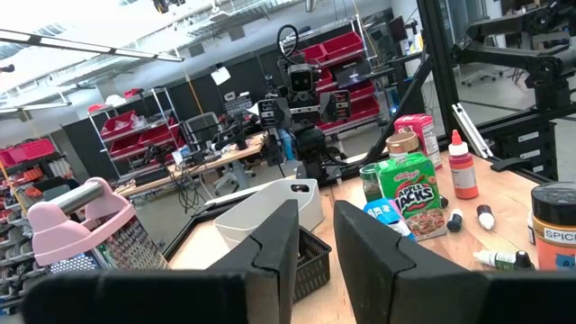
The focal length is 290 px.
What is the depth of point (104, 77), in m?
4.63
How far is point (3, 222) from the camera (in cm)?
243.5
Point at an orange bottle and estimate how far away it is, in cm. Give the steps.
Pixel: (461, 157)
Opposite edges: (455, 129), (467, 198)
Span in the image = √((467 - 455)² + (198 - 129)²) = 70 px
True span ≈ 11.9 cm
Distance from the camera = focal length · true span / span in the image = 290 · 11.9 / 70 = 49.3 cm
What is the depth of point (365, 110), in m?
4.61
